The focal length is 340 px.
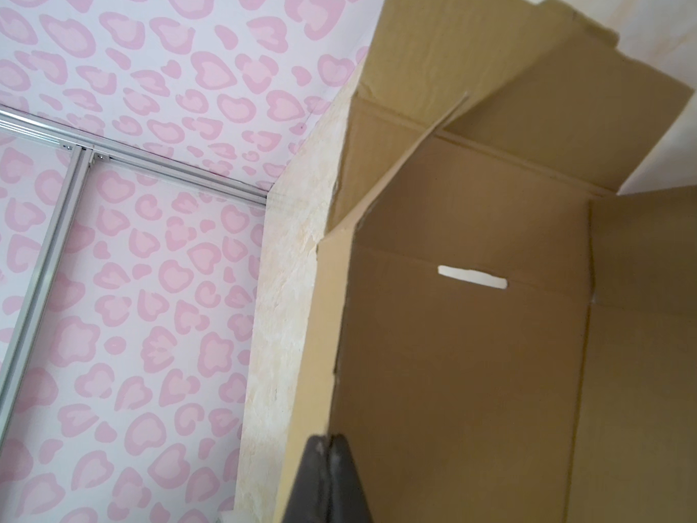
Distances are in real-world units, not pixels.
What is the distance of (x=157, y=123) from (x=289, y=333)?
0.484 m

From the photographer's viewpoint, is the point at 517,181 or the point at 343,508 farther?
the point at 517,181

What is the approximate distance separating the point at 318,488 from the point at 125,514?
758 millimetres

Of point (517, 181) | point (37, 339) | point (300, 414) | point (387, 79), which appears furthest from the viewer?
point (37, 339)

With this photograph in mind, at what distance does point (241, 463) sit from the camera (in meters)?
0.610

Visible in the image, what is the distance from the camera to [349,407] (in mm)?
129

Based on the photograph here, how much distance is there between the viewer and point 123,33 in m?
0.499

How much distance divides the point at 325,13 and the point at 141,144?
496 millimetres

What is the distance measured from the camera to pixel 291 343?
0.520 m

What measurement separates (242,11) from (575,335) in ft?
1.747

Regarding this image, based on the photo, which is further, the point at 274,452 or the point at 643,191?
the point at 274,452

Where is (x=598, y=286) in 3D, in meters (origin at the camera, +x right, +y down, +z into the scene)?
(0.120, 0.011, 0.175)

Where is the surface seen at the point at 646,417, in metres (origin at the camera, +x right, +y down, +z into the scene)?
(0.128, 0.063, 0.159)

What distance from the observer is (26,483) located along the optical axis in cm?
53.3

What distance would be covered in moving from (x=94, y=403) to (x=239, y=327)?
0.298 m

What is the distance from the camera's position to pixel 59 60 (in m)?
0.535

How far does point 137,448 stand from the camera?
625mm

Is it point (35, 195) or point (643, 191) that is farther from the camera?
point (35, 195)

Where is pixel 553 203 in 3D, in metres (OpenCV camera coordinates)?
(0.092, -0.025, 0.162)

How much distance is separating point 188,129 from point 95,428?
0.561m

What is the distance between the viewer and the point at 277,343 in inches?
22.34

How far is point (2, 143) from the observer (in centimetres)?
62.3

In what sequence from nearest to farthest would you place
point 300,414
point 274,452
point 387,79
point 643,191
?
point 300,414 < point 387,79 < point 643,191 < point 274,452
